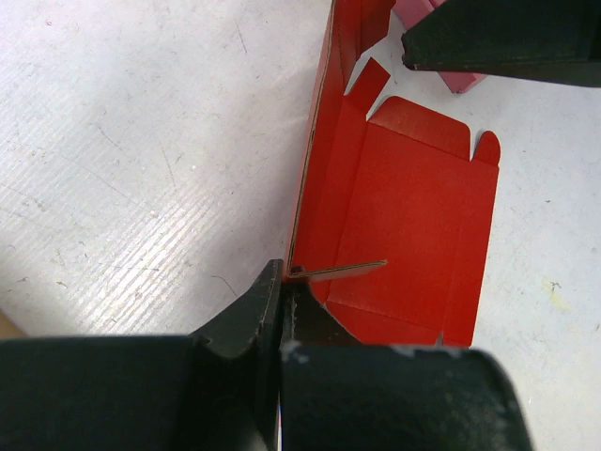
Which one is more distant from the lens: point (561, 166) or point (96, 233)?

point (561, 166)

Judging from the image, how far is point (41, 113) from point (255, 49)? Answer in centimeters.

12.2

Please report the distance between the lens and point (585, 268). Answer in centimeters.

27.1

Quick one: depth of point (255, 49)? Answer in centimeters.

22.0

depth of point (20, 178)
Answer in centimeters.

18.7

